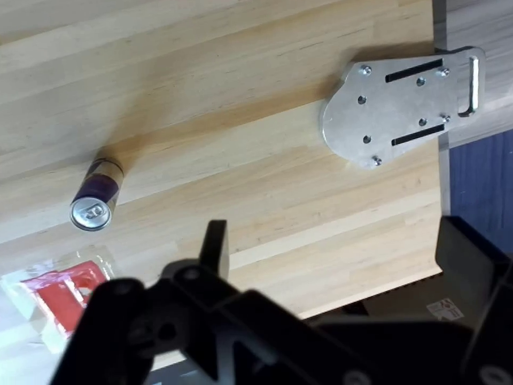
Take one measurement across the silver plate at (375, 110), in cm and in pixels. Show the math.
Actual size ≈ 15.6 cm
Edge pixels: (398, 59), (411, 149)
Size in the image = √((411 - 398)² + (149 - 59)²) = 91 px
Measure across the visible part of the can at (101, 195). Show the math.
Actual size ≈ 4.8 cm
Edge pixels: (79, 189), (116, 200)
Size in the image = √((116 - 79)² + (200 - 189)²) = 39 px
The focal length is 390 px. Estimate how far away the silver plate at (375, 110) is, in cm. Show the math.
Distance from the camera = focal length × actual size / size in the image = 390 × 15.6 / 91 = 66.9 cm
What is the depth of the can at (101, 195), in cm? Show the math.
Distance from the camera = focal length × actual size / size in the image = 390 × 4.8 / 39 = 48.0 cm
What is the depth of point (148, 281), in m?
0.72
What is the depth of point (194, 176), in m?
0.65
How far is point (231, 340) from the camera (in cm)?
9.4
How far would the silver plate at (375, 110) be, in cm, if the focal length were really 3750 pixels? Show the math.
Distance from the camera = focal length × actual size / size in the image = 3750 × 15.6 / 91 = 642.9 cm
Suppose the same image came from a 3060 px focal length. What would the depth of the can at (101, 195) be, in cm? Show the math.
Distance from the camera = focal length × actual size / size in the image = 3060 × 4.8 / 39 = 376.6 cm
